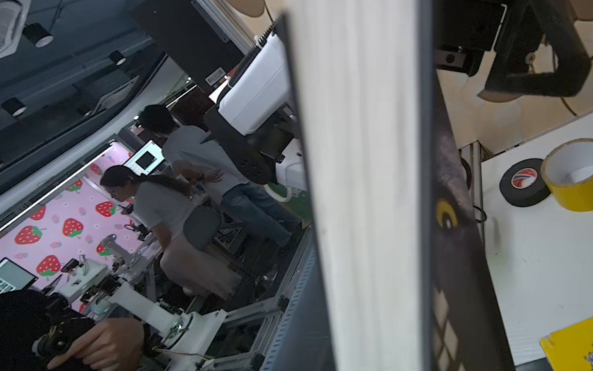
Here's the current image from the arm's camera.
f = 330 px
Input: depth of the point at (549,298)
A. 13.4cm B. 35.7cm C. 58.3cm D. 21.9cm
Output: B
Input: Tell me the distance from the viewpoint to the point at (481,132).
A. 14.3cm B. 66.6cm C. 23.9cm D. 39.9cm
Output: B
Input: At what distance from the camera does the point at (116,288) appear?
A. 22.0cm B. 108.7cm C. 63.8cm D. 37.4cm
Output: B
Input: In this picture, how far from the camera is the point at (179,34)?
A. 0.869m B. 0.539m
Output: A
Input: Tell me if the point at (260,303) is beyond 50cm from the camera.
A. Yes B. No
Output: A
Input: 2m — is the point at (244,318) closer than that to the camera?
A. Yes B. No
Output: A
